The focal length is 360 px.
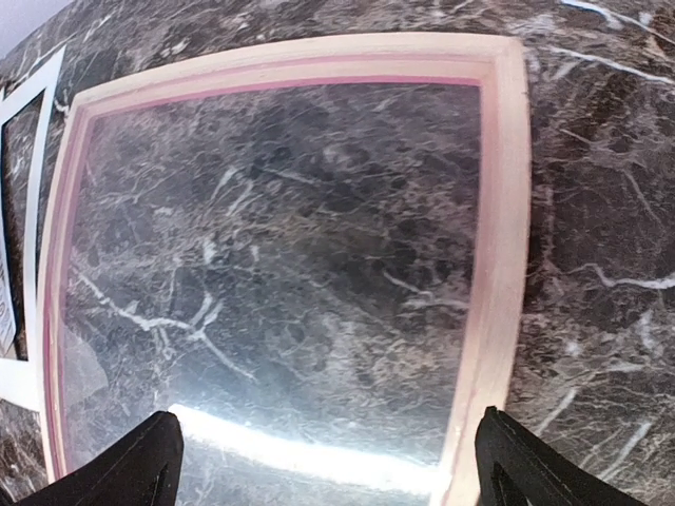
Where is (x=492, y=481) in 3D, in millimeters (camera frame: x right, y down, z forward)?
(46, 63, 80)

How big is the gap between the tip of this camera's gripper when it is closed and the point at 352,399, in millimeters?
78

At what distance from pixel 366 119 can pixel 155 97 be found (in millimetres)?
154

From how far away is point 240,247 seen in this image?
194 mm

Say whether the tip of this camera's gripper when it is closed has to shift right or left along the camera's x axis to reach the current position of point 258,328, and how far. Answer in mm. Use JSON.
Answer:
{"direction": "left", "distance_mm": 37}

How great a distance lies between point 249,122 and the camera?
7.88 inches

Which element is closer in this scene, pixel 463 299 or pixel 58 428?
pixel 463 299

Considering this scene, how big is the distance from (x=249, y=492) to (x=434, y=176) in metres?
0.205

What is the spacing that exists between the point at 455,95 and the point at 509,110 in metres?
0.035

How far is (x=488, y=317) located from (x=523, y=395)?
0.158ft

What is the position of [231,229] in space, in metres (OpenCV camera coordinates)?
(-0.054, -0.014, 0.197)

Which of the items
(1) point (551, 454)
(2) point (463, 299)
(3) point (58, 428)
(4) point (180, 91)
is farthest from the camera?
(3) point (58, 428)

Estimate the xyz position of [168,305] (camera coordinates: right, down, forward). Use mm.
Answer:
(-98, 32, 207)

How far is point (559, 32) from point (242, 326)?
24.4 centimetres

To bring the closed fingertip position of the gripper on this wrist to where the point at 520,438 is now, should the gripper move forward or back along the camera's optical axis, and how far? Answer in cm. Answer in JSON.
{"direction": "back", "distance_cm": 2.1}

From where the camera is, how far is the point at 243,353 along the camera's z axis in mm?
188

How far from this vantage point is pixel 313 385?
0.573 ft

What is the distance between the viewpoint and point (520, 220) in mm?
135

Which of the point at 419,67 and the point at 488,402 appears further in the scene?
the point at 419,67

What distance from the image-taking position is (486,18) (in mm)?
161

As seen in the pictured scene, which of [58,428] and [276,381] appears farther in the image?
[58,428]

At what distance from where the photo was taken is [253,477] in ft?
0.592

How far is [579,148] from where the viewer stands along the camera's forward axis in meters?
0.143

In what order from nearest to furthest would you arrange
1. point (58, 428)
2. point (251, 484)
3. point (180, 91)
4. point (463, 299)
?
point (463, 299), point (251, 484), point (180, 91), point (58, 428)

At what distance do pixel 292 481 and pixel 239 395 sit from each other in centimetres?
5.7

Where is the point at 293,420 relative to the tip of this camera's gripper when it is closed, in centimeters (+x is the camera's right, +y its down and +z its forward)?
(-1.8, 3.5, 8.2)

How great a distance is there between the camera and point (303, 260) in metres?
0.182
